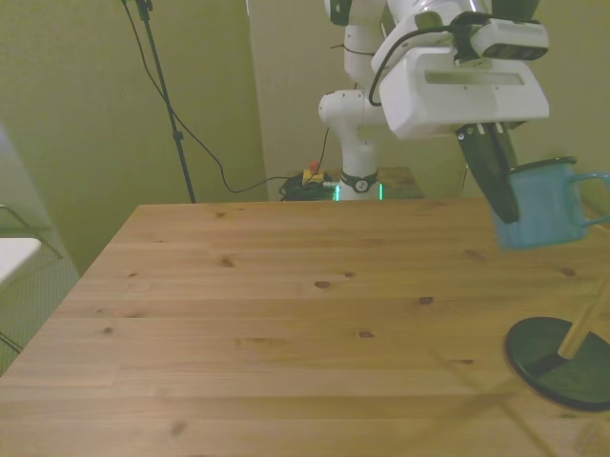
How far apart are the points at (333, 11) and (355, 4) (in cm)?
4.8
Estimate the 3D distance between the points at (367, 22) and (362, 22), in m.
0.010
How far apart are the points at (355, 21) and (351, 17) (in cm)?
1.6
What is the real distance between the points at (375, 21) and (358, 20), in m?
0.036
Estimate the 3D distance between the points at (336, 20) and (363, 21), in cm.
5.8
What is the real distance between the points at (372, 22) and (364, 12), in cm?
3.6
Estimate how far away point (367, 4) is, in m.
0.775
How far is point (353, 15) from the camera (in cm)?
79.7
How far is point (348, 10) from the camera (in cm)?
78.6
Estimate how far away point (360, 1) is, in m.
0.770
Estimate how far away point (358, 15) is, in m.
0.796
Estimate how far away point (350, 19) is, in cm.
80.7
